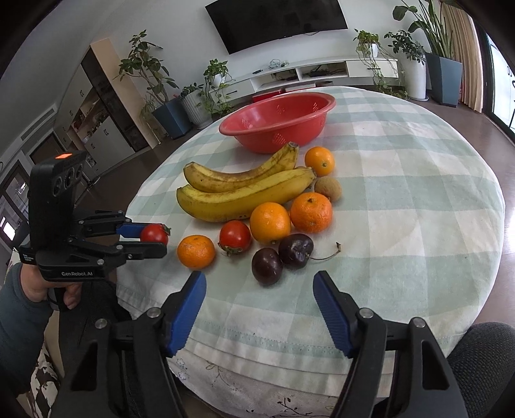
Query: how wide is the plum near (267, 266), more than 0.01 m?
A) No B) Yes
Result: B) Yes
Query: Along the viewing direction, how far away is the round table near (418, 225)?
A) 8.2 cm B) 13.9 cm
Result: B) 13.9 cm
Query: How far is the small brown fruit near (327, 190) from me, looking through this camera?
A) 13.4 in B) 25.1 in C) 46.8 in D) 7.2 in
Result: D) 7.2 in
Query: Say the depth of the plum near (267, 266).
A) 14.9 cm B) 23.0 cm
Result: A) 14.9 cm
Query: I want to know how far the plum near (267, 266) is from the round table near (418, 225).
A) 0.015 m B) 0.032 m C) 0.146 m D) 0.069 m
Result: C) 0.146 m
